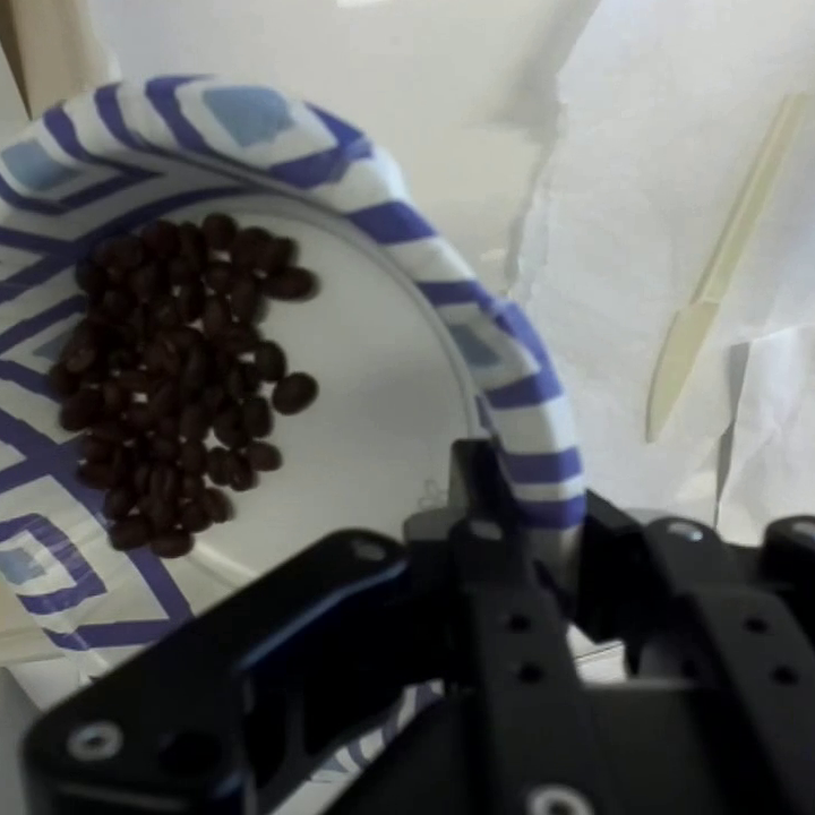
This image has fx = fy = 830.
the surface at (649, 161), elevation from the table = 0 mm
